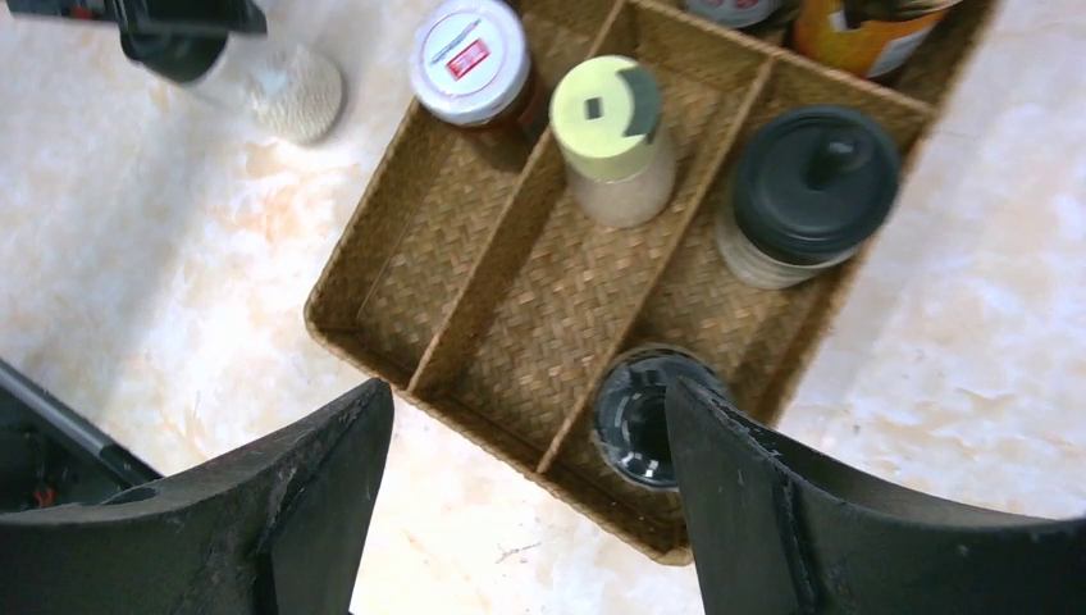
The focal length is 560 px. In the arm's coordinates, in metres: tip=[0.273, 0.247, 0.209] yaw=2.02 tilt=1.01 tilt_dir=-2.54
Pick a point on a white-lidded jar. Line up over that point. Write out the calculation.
White-lidded jar: at (469, 58)
Spot straight below the gripper: (596, 384)
Gap right in the picture ~ -0.055 m
Gap up in the picture ~ 0.158 m
Picture right, in the arm's axes = (cos(yaw), sin(yaw)) = (cos(2.02), sin(2.02)) = (-0.434, 0.901)
Picture up, in the arm's axes = (-sin(yaw), cos(yaw)) = (-0.901, -0.434)
Move = gap right * picture right + gap up * picture up = -0.055 * (-0.434, 0.901) + 0.158 * (-0.901, -0.434) = (-0.118, -0.118) m
New position = tip + move = (0.273, 0.247) + (-0.118, -0.118) = (0.155, 0.129) m
Distance to move = sqrt((-0.118)**2 + (-0.118)**2) = 0.167 m
Lined up before moving (within 0.02 m)? 0.167 >= 0.02, so no
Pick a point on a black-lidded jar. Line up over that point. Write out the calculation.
Black-lidded jar: at (813, 186)
Spot straight below the gripper: (596, 384)
Gap right in the picture ~ 0.094 m
Gap up in the picture ~ 0.078 m
Picture right, in the arm's axes = (cos(yaw), sin(yaw)) = (cos(2.02), sin(2.02)) = (-0.434, 0.901)
Picture up, in the arm's axes = (-sin(yaw), cos(yaw)) = (-0.901, -0.434)
Move = gap right * picture right + gap up * picture up = 0.094 * (-0.434, 0.901) + 0.078 * (-0.901, -0.434) = (-0.111, 0.051) m
New position = tip + move = (0.273, 0.247) + (-0.111, 0.051) = (0.162, 0.298) m
Distance to move = sqrt((-0.111)**2 + 0.051**2) = 0.122 m
Lined up before moving (within 0.02 m)? 0.122 >= 0.02, so no
